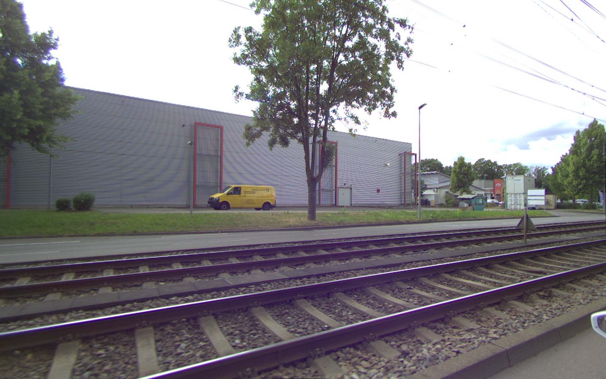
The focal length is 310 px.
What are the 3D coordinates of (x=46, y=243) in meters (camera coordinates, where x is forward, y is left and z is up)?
(10.77, 8.97, -1.72)

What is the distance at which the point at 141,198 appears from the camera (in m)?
26.6

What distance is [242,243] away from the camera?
400 inches

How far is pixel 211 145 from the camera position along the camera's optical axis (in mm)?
29995

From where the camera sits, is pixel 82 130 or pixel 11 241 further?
pixel 82 130

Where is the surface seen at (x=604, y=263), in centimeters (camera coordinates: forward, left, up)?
(661, -636, -147)

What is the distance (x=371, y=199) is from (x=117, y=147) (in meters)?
29.9

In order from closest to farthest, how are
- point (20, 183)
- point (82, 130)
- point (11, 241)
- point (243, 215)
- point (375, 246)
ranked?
1. point (375, 246)
2. point (11, 241)
3. point (243, 215)
4. point (20, 183)
5. point (82, 130)

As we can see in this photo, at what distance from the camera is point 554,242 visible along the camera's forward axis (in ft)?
32.4

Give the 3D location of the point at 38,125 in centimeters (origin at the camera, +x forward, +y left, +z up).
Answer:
(1671, 1435, 343)

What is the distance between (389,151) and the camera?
44348mm

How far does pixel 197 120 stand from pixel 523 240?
1044 inches

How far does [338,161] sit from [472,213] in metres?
17.1

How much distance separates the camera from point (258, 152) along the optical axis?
32816mm

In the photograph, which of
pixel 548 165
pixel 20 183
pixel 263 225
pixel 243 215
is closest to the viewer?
pixel 263 225

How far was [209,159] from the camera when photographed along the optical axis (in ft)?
97.9

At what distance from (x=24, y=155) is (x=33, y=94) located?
5.92 metres

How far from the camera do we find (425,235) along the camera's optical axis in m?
11.4

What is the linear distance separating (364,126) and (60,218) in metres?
17.9

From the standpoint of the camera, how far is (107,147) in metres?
25.2

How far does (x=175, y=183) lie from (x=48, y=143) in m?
10.0

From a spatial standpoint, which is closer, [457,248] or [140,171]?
[457,248]

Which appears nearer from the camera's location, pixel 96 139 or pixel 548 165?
pixel 96 139
